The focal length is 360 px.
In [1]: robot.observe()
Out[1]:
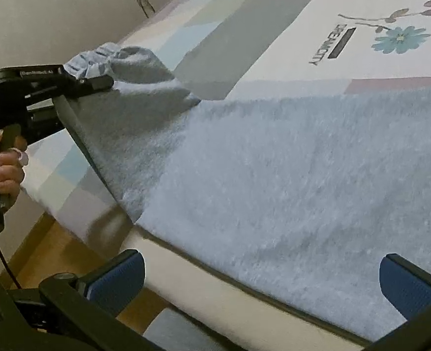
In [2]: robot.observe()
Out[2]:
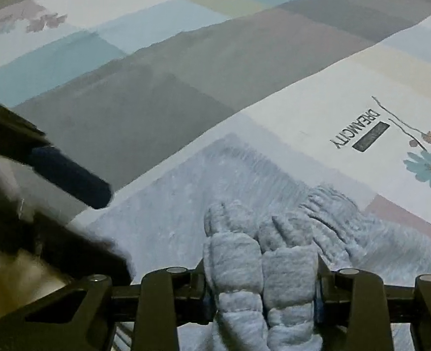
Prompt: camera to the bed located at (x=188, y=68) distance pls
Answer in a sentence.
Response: The bed located at (x=188, y=68) appears at a camera distance of 46.1 centimetres.

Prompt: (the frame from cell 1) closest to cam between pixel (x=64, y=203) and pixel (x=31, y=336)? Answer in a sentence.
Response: Measured from the camera, the closer of pixel (x=64, y=203) and pixel (x=31, y=336) is pixel (x=31, y=336).

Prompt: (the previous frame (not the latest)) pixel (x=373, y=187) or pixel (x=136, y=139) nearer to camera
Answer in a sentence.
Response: Comparing pixel (x=373, y=187) and pixel (x=136, y=139), the smaller distance from the camera belongs to pixel (x=373, y=187).

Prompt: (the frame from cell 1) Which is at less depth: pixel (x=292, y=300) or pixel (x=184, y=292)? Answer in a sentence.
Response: When pixel (x=292, y=300) and pixel (x=184, y=292) are compared by distance to the camera, the closer is pixel (x=292, y=300).

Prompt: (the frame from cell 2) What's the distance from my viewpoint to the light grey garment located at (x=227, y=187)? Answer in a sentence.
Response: The light grey garment located at (x=227, y=187) has a depth from the camera of 29.8 centimetres.

